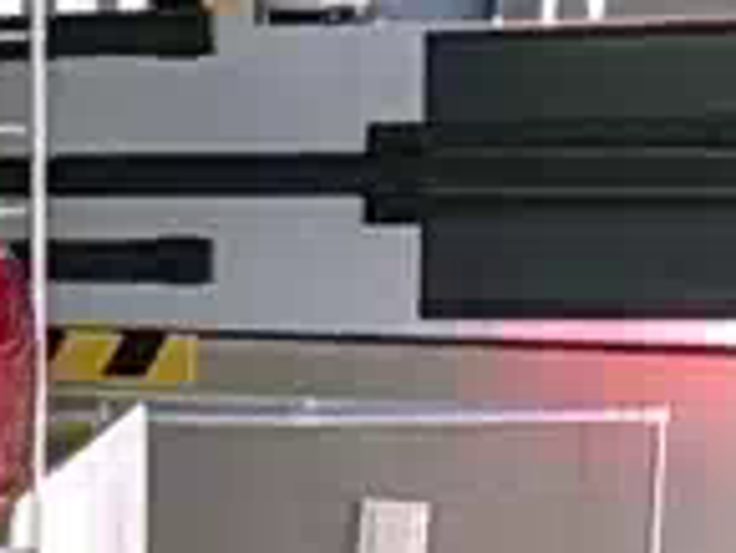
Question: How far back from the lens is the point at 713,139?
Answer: approx. 1.24 meters

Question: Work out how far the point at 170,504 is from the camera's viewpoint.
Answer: approx. 2.05 meters

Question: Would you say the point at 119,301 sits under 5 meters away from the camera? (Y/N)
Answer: Y

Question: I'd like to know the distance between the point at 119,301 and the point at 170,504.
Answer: approx. 0.40 meters

